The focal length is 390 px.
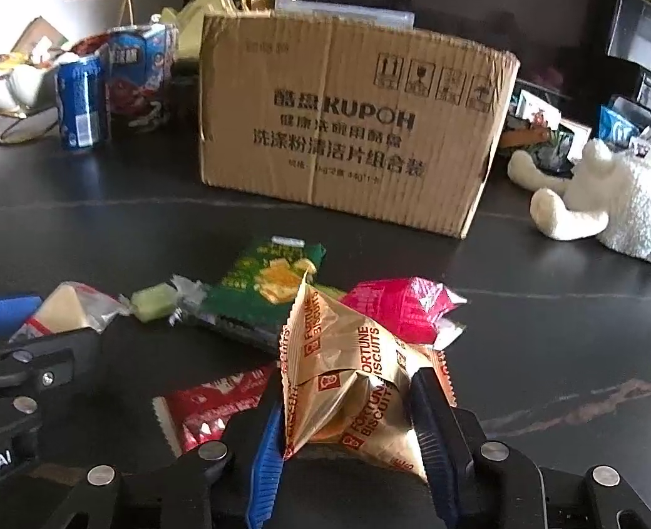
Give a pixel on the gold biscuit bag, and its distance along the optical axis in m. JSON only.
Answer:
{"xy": [353, 388], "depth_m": 0.103}

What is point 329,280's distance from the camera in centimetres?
24.2

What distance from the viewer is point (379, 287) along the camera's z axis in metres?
0.18

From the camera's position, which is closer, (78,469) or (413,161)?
(78,469)

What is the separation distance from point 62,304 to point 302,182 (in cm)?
20.3

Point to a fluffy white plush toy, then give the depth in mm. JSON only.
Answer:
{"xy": [641, 213], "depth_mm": 291}

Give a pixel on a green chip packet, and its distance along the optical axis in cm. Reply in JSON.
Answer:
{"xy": [266, 282], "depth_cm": 19.3}

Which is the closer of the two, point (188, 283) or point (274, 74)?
point (188, 283)

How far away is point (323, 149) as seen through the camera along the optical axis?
27.9cm

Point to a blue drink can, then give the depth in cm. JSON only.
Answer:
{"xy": [81, 103], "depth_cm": 34.2}

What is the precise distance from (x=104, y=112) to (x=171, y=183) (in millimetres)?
177

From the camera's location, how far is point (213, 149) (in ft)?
0.98

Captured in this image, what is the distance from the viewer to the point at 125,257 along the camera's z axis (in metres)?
0.24

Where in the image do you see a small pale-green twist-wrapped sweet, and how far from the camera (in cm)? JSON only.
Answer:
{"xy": [153, 303], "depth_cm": 19.4}

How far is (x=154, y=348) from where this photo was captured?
0.18m

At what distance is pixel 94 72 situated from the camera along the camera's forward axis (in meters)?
0.34

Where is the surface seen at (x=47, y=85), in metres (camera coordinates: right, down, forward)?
(-0.352, -0.224, 0.351)

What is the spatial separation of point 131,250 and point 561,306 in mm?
310

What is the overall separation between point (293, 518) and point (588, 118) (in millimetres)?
1775

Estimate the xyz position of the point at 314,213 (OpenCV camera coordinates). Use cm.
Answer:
(-0.9, -4.0, 30.6)

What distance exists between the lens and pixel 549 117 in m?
0.46

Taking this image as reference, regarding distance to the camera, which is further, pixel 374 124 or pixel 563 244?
pixel 563 244

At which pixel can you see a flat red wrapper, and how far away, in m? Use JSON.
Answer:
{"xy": [210, 407], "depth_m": 0.140}
